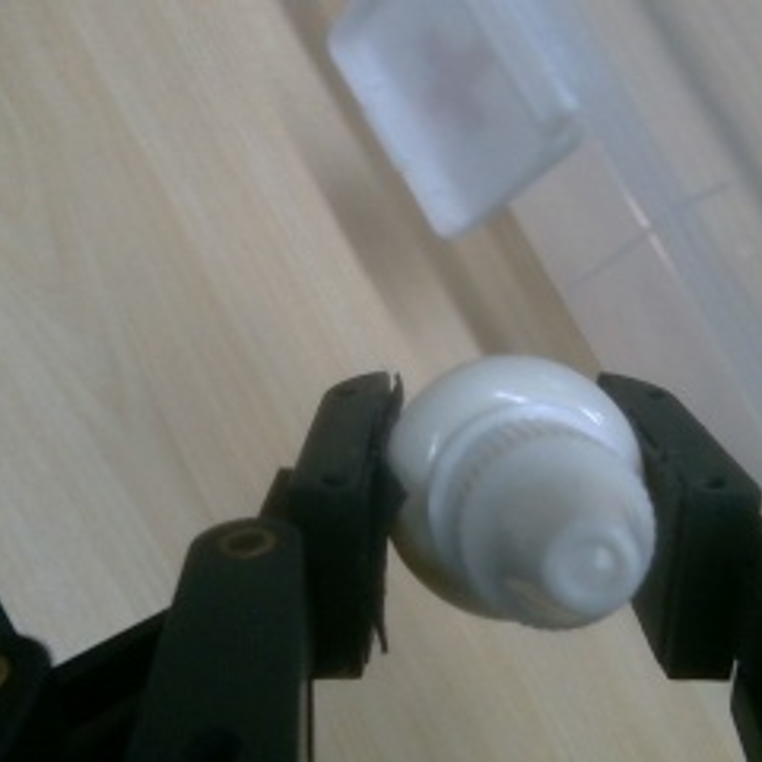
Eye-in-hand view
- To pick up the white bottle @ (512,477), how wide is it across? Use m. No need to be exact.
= 0.03
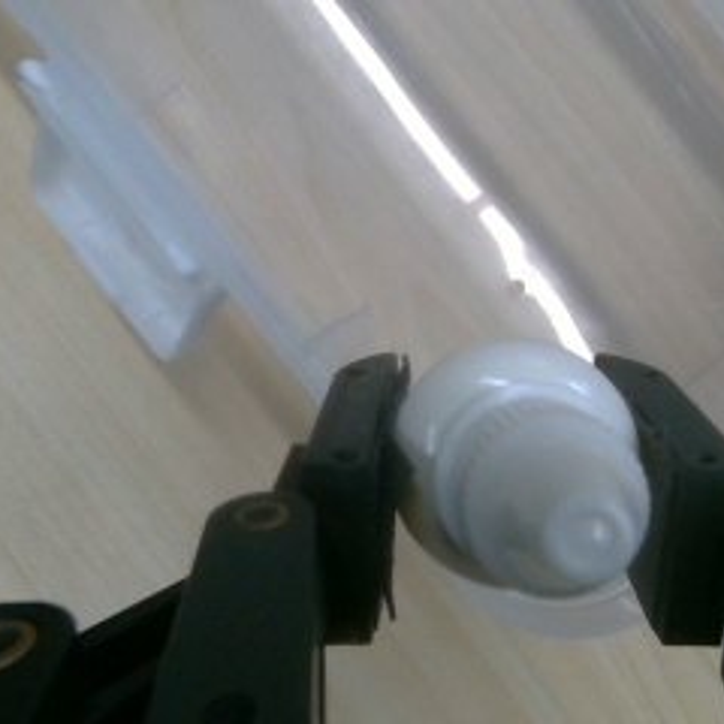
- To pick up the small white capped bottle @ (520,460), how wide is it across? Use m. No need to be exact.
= 0.03
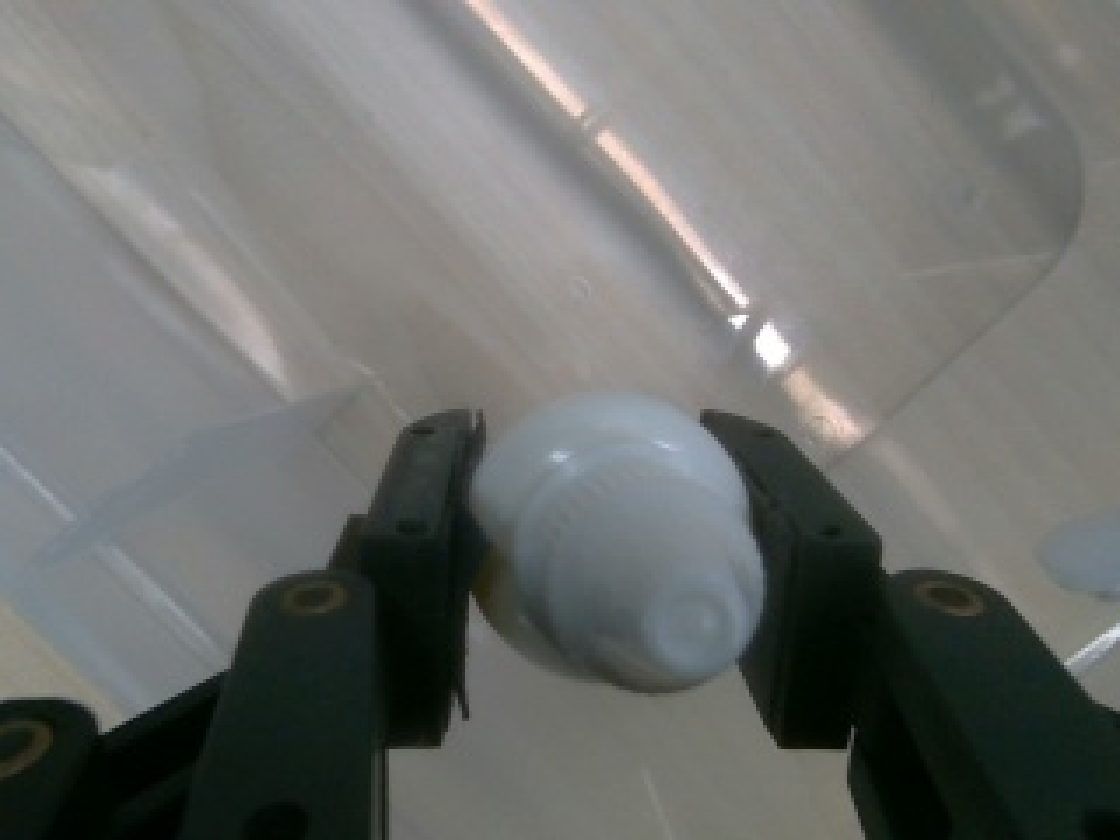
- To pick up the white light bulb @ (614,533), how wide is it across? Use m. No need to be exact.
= 0.03
